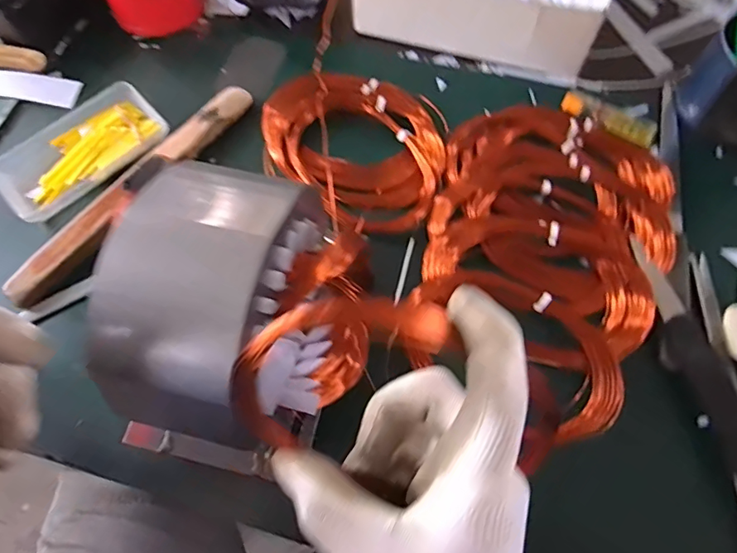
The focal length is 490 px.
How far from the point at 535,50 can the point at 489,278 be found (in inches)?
9.38

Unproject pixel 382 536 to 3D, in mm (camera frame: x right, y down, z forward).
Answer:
(5, 98, 186)

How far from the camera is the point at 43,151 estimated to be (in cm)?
47.3

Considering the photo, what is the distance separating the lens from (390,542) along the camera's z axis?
18.5 cm

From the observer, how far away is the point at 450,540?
17.4 cm

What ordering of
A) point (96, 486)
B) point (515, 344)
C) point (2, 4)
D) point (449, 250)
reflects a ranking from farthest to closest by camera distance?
point (96, 486)
point (2, 4)
point (449, 250)
point (515, 344)

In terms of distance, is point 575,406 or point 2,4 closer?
point 575,406

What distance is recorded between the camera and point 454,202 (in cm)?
42.7

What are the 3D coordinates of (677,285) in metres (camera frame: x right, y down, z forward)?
(0.253, 0.007, 0.402)

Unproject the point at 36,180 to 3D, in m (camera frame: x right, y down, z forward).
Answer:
(-0.315, -0.091, 0.468)

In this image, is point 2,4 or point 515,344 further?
point 2,4

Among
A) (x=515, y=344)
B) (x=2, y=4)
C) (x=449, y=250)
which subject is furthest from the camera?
(x=2, y=4)

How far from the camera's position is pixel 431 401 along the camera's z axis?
204 millimetres

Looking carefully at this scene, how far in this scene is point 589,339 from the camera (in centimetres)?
38.3

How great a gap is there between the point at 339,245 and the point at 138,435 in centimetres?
22.0

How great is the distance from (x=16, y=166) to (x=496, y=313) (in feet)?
1.593

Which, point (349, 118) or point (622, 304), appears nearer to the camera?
point (622, 304)

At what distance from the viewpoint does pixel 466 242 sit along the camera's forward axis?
0.413m

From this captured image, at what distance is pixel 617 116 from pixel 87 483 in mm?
676

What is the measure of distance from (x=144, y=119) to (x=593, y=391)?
475 millimetres

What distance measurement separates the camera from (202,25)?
0.549 meters

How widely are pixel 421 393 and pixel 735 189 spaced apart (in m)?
0.447

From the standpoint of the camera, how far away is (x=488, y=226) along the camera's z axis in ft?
1.363
